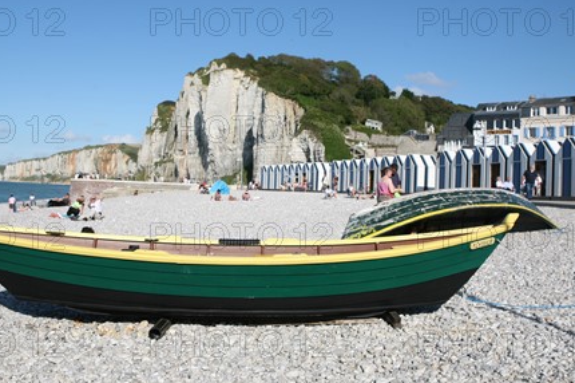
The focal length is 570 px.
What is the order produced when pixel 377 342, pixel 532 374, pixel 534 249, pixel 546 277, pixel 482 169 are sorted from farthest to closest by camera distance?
pixel 482 169 > pixel 534 249 > pixel 546 277 > pixel 377 342 > pixel 532 374

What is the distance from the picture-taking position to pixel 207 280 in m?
8.31

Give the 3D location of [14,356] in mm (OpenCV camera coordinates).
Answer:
(-3672, 2214, 7735)

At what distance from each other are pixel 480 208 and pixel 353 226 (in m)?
3.33

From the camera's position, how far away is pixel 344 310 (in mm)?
8732

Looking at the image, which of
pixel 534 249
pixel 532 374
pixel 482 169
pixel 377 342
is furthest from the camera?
pixel 482 169

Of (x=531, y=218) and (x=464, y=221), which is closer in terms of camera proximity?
(x=464, y=221)

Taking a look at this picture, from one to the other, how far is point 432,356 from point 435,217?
569cm

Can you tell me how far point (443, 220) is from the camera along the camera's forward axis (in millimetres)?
13187

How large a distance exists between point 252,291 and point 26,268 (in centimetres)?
361

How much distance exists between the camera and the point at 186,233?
21235 mm

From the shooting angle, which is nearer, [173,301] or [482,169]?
[173,301]

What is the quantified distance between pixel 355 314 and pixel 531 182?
81.6 ft

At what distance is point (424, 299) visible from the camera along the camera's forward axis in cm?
912

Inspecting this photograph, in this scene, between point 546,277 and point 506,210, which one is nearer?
point 546,277

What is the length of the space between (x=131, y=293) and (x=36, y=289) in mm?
1682

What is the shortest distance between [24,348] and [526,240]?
1355cm

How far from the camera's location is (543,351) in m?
7.51

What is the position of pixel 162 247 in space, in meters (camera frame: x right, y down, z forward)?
(-2.09, 0.92, 9.57)

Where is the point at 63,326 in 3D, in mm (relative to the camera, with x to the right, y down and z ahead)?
(-3574, 2141, 9180)

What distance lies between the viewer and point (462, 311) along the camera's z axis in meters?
9.55

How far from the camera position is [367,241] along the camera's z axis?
907 centimetres

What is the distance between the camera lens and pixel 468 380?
666cm
